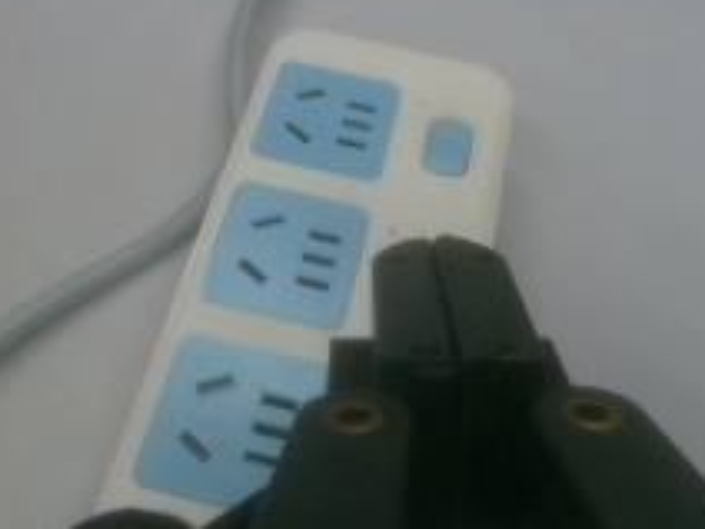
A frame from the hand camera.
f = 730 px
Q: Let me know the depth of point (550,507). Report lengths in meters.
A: 0.067
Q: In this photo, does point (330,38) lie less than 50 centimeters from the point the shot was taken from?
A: yes
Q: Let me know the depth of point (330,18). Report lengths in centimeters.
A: 24.8
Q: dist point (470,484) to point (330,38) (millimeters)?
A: 156
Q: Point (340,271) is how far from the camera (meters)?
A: 0.172
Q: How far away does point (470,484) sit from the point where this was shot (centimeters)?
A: 8.0
